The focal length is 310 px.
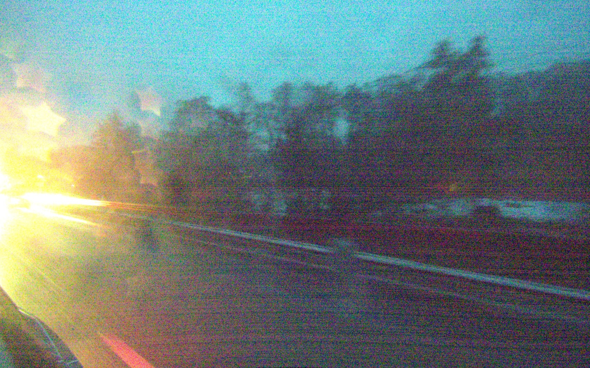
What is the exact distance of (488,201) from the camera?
3645 centimetres

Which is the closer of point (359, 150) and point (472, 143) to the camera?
point (472, 143)

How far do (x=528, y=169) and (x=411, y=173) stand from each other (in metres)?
55.3

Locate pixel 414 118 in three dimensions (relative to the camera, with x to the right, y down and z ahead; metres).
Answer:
(15.51, -7.84, 38.23)

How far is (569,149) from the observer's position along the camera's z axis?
33.8 meters

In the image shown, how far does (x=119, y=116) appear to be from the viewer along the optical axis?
234 feet

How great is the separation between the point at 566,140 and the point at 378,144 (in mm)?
20822

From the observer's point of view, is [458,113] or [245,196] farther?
[245,196]

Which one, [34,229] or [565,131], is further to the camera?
[565,131]

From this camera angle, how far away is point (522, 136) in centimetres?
3528

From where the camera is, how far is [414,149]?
3800 cm

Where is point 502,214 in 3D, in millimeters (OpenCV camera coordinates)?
(24839, 3647, 35902)

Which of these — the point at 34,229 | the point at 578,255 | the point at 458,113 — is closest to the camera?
the point at 578,255

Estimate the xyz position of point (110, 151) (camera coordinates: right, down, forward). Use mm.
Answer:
(-38462, -6556, 65684)

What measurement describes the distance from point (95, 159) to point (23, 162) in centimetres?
4615

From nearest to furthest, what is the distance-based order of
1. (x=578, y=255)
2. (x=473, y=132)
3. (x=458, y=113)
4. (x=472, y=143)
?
(x=578, y=255)
(x=472, y=143)
(x=458, y=113)
(x=473, y=132)

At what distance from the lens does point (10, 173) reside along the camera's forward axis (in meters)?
46.6

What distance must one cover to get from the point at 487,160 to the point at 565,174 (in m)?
7.64

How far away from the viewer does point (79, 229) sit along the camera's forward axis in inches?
427

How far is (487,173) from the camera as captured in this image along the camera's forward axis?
116 feet

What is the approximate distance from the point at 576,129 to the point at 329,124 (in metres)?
31.9

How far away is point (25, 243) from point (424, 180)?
38.7 meters

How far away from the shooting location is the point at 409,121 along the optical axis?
37069mm
